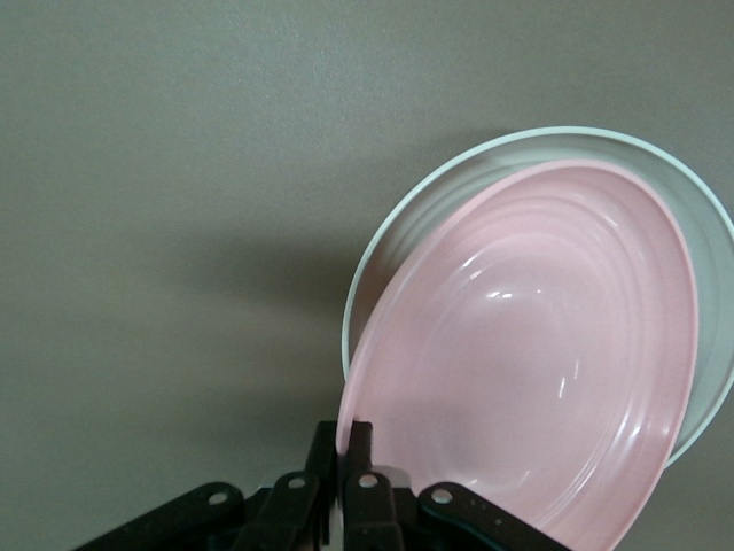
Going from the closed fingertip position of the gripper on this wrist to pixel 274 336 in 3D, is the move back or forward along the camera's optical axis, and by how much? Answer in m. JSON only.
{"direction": "forward", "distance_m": 0.064}

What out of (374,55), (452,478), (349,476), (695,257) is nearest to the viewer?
(349,476)

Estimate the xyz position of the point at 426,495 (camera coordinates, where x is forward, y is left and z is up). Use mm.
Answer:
(111, -14, -54)

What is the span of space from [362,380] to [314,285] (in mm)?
85

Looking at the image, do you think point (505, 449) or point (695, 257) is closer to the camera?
point (505, 449)

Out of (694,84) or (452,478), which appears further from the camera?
(694,84)

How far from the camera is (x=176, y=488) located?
246mm

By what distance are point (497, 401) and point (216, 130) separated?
0.567 ft

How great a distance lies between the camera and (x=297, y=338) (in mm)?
229

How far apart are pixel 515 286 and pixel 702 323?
127mm

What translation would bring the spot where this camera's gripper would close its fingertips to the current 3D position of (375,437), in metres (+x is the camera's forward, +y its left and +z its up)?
(-0.006, -0.012, 0.006)

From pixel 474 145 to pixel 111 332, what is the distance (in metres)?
0.20

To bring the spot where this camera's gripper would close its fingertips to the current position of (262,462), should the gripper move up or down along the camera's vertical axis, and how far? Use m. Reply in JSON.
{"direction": "down", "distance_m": 0.038}

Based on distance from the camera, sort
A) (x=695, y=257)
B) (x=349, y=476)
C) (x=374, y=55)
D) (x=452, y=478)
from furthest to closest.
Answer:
(x=695, y=257) → (x=374, y=55) → (x=452, y=478) → (x=349, y=476)

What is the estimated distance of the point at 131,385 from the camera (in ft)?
0.76

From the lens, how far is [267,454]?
0.24 meters

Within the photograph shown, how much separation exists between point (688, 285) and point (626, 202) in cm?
5.2

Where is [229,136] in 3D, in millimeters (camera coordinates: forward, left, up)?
(205, 65, 67)

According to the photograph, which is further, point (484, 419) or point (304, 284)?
point (304, 284)

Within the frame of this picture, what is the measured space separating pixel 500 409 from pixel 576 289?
0.193 ft

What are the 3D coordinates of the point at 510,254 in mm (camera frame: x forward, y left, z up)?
(169, -53, 10)

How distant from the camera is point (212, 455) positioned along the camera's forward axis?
0.24 meters

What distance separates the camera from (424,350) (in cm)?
16.4

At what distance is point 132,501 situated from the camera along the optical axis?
0.25 m

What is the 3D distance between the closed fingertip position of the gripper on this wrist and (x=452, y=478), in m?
0.05

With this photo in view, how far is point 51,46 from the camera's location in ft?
0.63

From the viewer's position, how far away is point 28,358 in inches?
8.84
